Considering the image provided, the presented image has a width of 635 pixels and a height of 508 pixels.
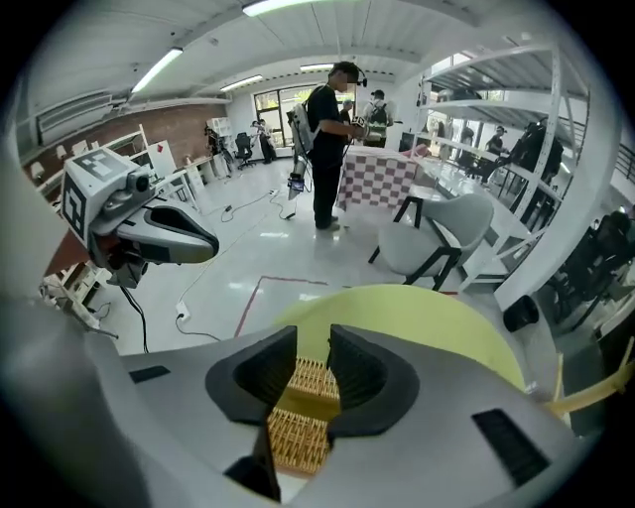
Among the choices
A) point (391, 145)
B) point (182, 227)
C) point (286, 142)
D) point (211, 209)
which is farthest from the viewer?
point (286, 142)

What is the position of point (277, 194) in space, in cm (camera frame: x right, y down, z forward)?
(-66.2, -95.0, 247.4)

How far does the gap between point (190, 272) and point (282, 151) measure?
16.450 feet

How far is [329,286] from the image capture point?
1.154m

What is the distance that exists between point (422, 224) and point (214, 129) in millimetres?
5961

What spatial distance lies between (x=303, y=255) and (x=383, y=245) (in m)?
0.792

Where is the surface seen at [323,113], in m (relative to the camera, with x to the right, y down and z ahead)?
(0.058, -0.925, 0.810)

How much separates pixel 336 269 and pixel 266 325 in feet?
2.333

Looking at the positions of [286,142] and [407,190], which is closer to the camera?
[407,190]

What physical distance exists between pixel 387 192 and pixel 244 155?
4.727m

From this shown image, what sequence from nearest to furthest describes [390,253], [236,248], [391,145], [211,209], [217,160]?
[390,253]
[236,248]
[211,209]
[217,160]
[391,145]

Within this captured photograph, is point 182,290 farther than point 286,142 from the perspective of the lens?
No

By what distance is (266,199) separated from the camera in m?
2.355

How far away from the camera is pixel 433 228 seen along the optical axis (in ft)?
5.240

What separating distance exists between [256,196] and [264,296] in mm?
2000

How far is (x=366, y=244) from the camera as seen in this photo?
1469 mm

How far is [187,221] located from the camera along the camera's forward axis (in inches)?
5.63

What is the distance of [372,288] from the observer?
0.959ft

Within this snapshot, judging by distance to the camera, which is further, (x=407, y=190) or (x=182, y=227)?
(x=407, y=190)

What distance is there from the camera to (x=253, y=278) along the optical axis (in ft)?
4.041

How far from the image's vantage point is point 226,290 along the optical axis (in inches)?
45.07

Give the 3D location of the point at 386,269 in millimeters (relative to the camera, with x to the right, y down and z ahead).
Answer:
(619, 172, 1229)

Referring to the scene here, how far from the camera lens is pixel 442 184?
2.076 metres
